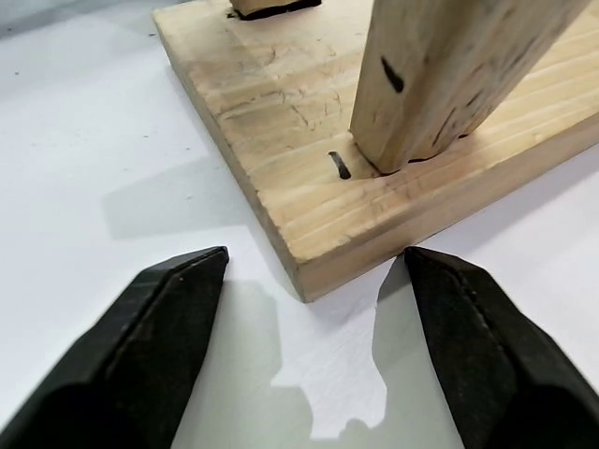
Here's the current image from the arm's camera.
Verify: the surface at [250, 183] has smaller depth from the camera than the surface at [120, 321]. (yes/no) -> no
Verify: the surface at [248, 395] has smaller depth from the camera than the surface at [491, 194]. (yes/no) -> yes
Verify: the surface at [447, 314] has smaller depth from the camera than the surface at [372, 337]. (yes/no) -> yes
